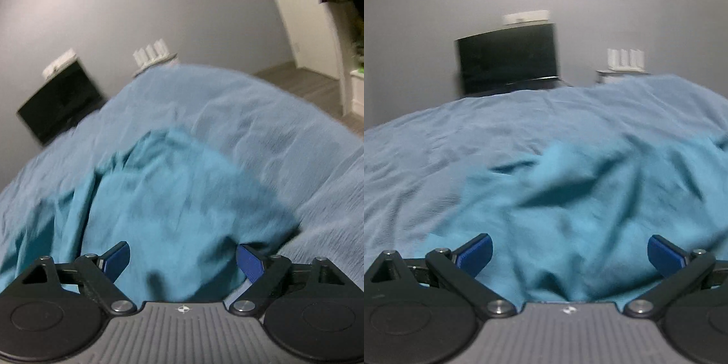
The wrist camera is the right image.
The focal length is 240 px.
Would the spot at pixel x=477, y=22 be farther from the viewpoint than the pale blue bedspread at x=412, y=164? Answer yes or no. Yes
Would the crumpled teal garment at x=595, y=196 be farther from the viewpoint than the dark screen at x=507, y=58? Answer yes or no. No
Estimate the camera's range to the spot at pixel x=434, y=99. Close to 1.98 m.
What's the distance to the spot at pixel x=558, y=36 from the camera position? The spot at pixel x=558, y=36 sits about 1.79 m away.
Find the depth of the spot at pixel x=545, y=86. Roughly 1.89 m from the viewpoint.
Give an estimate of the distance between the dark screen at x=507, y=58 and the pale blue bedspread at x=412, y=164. Estimated: 1.60 m.
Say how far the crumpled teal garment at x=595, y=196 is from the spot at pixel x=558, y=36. I get 1.95 m.
